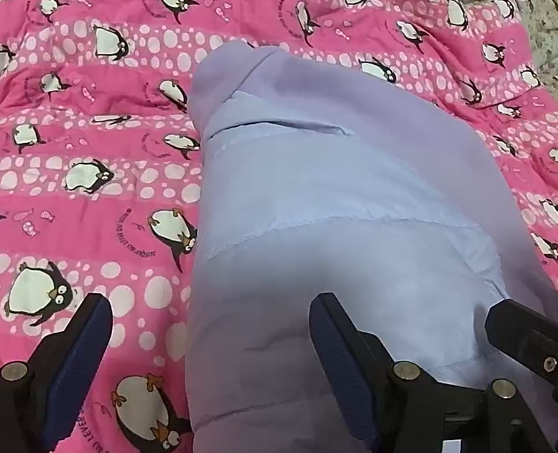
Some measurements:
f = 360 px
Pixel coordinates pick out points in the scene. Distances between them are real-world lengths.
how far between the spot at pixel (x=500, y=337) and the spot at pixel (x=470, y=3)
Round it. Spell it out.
Twenty-six inches.

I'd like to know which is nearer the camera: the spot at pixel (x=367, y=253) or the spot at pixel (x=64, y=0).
The spot at pixel (x=367, y=253).

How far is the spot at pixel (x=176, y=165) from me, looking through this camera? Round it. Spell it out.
Thirteen inches.

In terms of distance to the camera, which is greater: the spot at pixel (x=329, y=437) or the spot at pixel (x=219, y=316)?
The spot at pixel (x=219, y=316).

